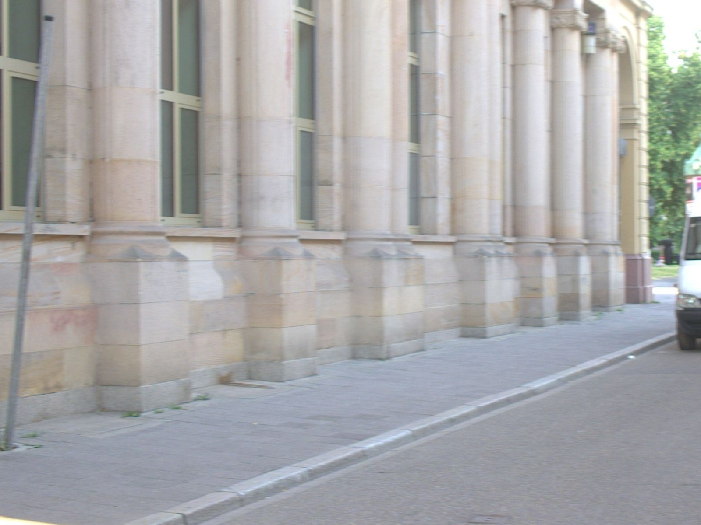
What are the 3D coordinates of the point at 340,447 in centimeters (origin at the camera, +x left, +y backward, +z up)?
(8, -1162, -142)

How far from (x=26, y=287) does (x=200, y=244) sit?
3051 mm

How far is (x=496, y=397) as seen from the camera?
1537 cm

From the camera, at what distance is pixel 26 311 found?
11738 mm

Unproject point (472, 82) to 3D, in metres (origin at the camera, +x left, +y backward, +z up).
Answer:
(-1.85, -22.69, 2.70)

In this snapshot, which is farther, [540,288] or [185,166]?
[540,288]

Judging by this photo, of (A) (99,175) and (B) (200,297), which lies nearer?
(A) (99,175)

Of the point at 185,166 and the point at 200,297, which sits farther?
the point at 185,166

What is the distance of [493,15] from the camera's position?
22.7 metres

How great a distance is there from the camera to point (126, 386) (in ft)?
42.1

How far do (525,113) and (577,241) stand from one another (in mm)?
3548

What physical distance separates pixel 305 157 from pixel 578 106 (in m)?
12.0

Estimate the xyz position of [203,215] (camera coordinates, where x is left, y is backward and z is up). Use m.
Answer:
(1.54, -15.67, 0.49)

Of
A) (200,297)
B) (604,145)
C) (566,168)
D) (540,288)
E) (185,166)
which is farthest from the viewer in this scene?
(604,145)

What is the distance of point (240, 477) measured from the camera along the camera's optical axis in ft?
33.3

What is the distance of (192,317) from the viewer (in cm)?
1339

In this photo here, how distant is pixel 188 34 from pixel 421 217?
5.14 meters

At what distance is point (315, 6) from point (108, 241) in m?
6.44

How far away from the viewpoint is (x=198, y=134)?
15.7 metres

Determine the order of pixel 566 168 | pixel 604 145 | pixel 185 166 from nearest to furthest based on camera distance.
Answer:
pixel 185 166
pixel 566 168
pixel 604 145

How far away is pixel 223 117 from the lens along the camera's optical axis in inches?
615

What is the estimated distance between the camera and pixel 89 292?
12.6 m

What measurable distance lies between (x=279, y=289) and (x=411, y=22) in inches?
203
